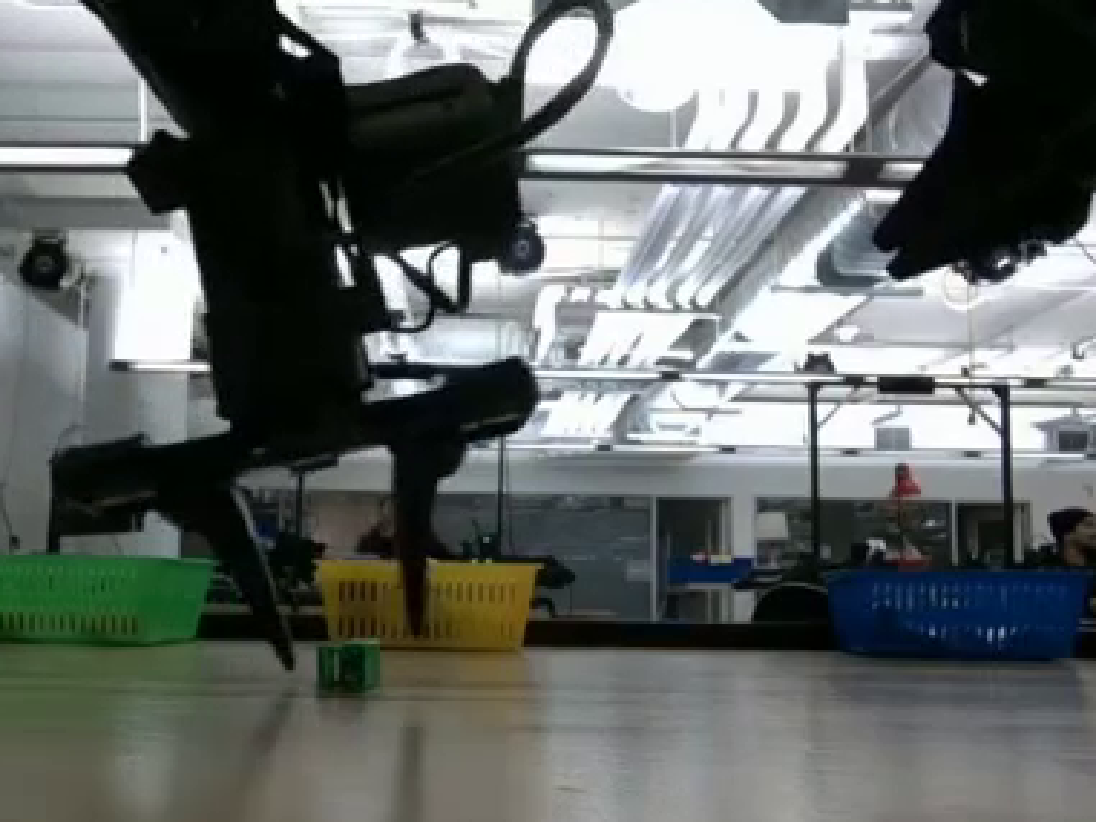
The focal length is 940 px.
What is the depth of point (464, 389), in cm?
35.2
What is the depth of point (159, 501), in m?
0.341
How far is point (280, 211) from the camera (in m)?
0.363
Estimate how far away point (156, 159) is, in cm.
37.5
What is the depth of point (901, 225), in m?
0.449
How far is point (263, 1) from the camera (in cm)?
35.9
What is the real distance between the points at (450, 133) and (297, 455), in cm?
13.9
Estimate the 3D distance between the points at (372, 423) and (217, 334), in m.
0.090
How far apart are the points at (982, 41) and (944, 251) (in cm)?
13.1
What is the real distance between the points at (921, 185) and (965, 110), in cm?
3.5
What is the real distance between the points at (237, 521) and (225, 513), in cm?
0.6
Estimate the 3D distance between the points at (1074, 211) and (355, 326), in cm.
40.7
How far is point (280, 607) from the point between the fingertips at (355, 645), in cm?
3.2
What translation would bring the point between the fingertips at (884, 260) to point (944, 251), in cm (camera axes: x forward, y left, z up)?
0.9, -3.6, 0.7
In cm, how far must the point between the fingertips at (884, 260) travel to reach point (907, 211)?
3.8
